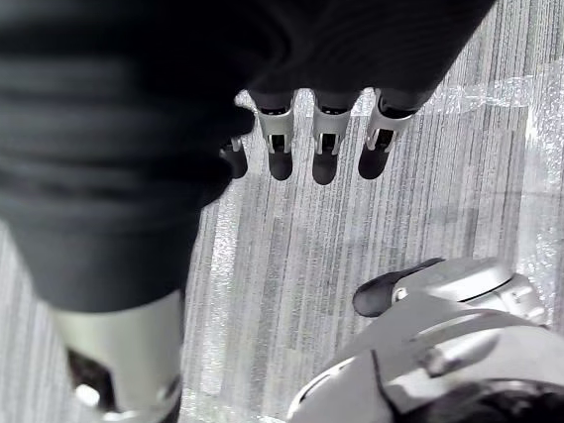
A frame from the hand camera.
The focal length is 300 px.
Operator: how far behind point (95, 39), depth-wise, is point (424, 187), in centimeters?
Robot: 50.9 centimeters
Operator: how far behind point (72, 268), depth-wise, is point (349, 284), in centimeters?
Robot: 50.1 centimeters
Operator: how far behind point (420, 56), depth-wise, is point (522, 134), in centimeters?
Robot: 44.3 centimeters
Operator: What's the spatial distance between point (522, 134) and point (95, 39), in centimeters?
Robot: 66.3 centimeters
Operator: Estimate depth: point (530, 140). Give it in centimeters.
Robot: 52.3 centimeters
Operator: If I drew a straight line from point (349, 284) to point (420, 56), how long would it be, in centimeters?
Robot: 51.3 centimeters
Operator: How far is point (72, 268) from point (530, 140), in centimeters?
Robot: 67.2 centimeters
